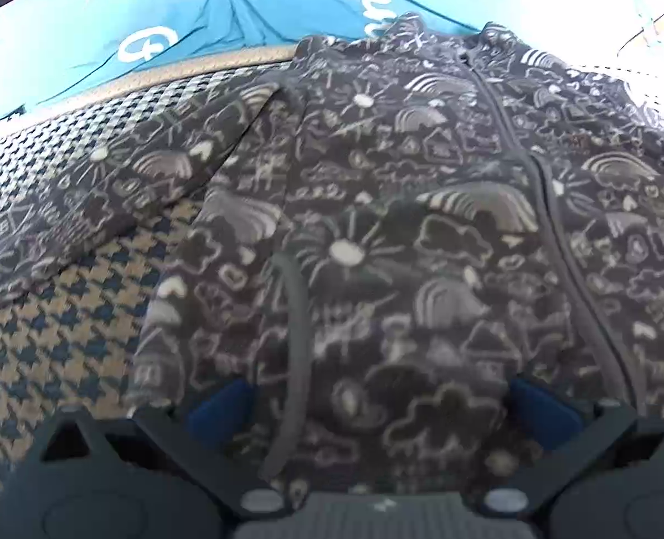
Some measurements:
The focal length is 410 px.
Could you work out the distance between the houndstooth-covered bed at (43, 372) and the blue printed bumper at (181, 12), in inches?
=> 16 in
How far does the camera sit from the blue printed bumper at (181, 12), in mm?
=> 395 mm
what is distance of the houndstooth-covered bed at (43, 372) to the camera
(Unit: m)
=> 0.17 m
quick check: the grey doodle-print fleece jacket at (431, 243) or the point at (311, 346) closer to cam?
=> the point at (311, 346)
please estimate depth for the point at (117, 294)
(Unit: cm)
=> 20 cm
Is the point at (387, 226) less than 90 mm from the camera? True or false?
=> false
